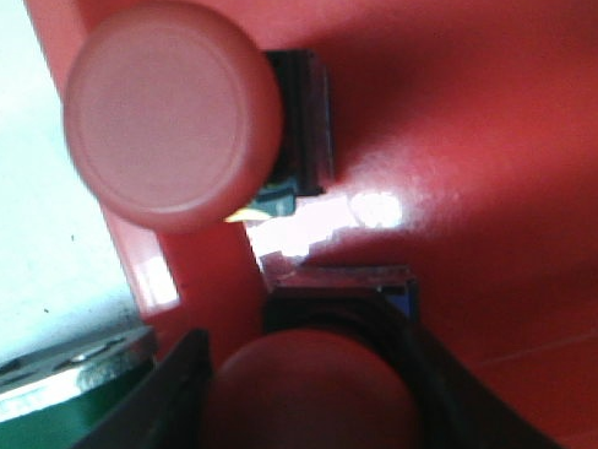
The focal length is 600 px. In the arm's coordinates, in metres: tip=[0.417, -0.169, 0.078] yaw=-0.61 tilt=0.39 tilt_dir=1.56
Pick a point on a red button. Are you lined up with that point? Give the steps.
Red button: pixel (314, 433)
Where the gripper would land: (318, 376)
Gap right in the picture ~ 0.006 m
Gap up in the picture ~ 0.002 m
Picture right, in the arm's axes = (cos(yaw), sin(yaw)) = (cos(-0.61), sin(-0.61)) = (0.820, -0.573)
Picture up, in the arm's axes = (-sin(yaw), cos(yaw)) = (0.573, 0.820)
Move = gap right * picture right + gap up * picture up = 0.006 * (0.820, -0.573) + 0.002 * (0.573, 0.820) = (0.006, -0.002) m
Target = tip + move = (0.417, -0.169) + (0.006, -0.002) = (0.423, -0.171) m
Length of the move = sqrt(0.006**2 + (-0.002)**2) = 0.006 m
Lined up (within 0.02 m)? 0.006 < 0.02, so yes
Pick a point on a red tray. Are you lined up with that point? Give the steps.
Red tray: pixel (503, 113)
Where the gripper would land: (318, 376)
Gap right in the picture ~ 0.038 m
Gap up in the picture ~ 0.055 m
Picture right, in the arm's axes = (cos(yaw), sin(yaw)) = (cos(-0.61), sin(-0.61)) = (0.820, -0.573)
Picture up, in the arm's axes = (-sin(yaw), cos(yaw)) = (0.573, 0.820)
Move = gap right * picture right + gap up * picture up = 0.038 * (0.820, -0.573) + 0.055 * (0.573, 0.820) = (0.063, 0.023) m
Target = tip + move = (0.417, -0.169) + (0.063, 0.023) = (0.480, -0.146) m
Length of the move = sqrt(0.063**2 + 0.023**2) = 0.067 m
Lined up (within 0.02 m)? 0.067 >= 0.02, so no
